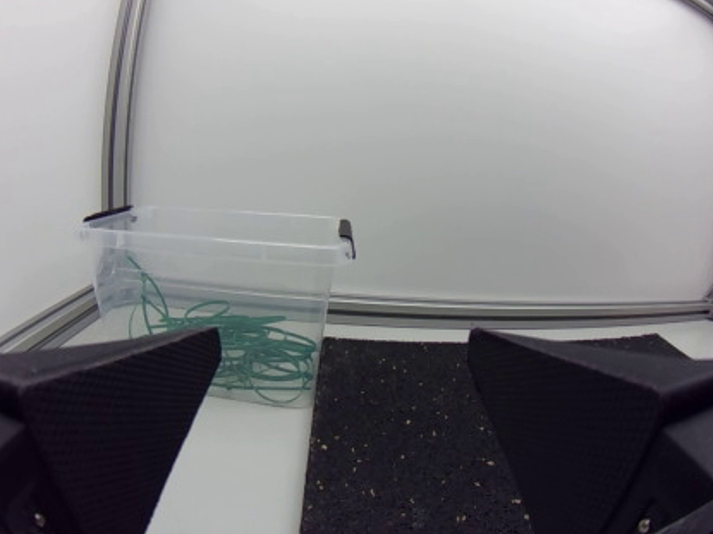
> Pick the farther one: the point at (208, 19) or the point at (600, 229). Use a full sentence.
For the point at (208, 19) versus the point at (600, 229), the deeper object is the point at (600, 229).
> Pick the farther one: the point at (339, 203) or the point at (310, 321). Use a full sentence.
For the point at (339, 203) versus the point at (310, 321), the deeper object is the point at (339, 203).
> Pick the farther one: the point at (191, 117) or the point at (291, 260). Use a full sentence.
For the point at (191, 117) versus the point at (291, 260), the deeper object is the point at (191, 117).
